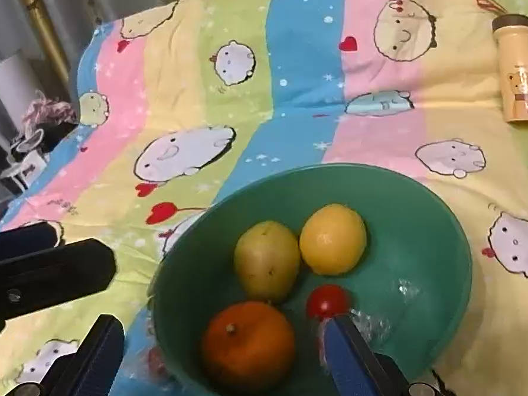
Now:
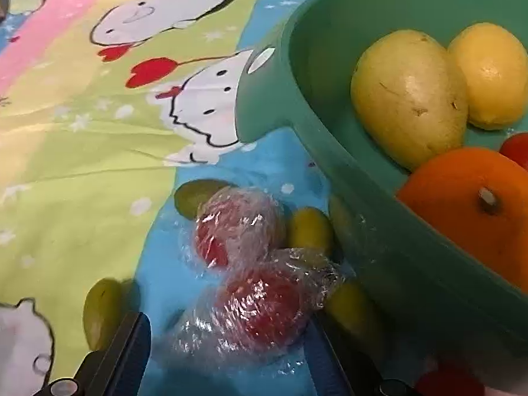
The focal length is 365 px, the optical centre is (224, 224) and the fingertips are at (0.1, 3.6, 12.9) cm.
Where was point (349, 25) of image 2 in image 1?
[233, 222]
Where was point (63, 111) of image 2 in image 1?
[107, 232]
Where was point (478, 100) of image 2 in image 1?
[309, 261]
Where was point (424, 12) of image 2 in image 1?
[292, 200]
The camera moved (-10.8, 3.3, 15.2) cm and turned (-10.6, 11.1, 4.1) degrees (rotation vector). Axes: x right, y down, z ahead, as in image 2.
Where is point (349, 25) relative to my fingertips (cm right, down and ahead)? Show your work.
Match in image 1: (233, 222)
Lens distortion: too large to triangulate
Depth ~ 13.8 cm
Right of the camera ~ 5.5 cm
Down from the camera ~ -8.9 cm
Offset = (right, down, depth) - fingertips = (5.5, -8.9, 13.8) - (0.1, 3.6, 12.9) = (5.4, -12.5, 0.9) cm
Would closing now pinch that exact spot? no
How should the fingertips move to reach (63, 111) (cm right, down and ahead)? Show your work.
Match in image 1: (107, 232)
Lens distortion: too large to triangulate
Depth ~ 25.5 cm
Right of the camera ~ -12.6 cm
Down from the camera ~ -8.8 cm
Offset = (right, down, depth) - fingertips = (-12.6, -8.8, 25.5) - (0.1, 3.6, 12.9) = (-12.7, -12.4, 12.6) cm
Would closing now pinch that exact spot? no
